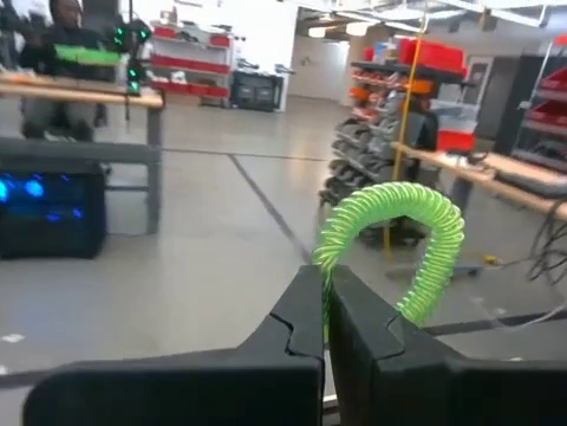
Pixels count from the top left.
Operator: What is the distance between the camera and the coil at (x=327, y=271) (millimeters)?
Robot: About 103 millimeters from the camera.
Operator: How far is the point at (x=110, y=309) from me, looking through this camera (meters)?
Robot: The point at (x=110, y=309) sits about 1.705 meters away.
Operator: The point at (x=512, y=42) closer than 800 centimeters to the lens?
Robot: Yes.
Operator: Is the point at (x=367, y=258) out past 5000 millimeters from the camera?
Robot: No.
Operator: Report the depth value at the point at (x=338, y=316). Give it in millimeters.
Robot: The camera is 84 millimeters from the point at (x=338, y=316).
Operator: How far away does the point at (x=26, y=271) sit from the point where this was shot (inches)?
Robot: The depth is 74.2 inches.
